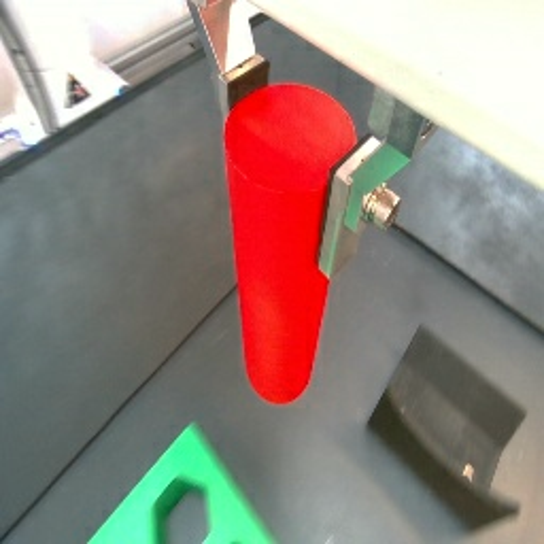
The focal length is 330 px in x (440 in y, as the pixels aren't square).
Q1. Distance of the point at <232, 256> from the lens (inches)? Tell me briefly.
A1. Maybe 17.6 inches.

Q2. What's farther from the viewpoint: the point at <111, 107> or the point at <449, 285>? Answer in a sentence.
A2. The point at <449, 285> lies farther out.

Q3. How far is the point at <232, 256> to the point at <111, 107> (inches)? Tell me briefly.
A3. Best guess: 7.6 inches.

